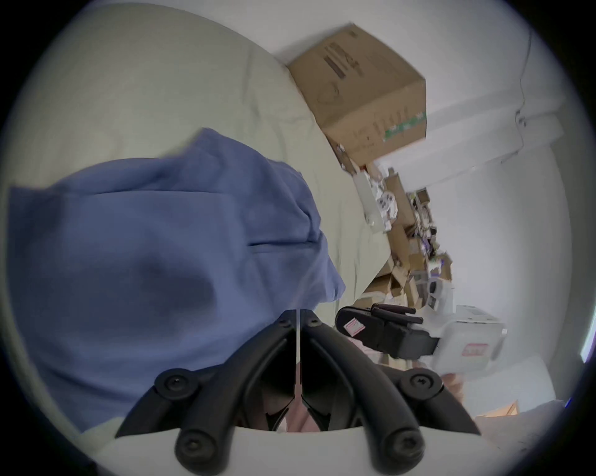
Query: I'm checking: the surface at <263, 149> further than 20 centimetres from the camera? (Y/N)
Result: Y
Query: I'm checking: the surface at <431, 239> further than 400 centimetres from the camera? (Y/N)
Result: N
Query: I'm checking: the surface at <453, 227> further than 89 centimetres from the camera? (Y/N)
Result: Y
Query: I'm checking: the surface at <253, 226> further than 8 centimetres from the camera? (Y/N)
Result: Y
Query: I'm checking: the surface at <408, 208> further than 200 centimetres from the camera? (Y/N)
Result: N
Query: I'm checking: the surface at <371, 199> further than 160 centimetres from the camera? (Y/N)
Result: N
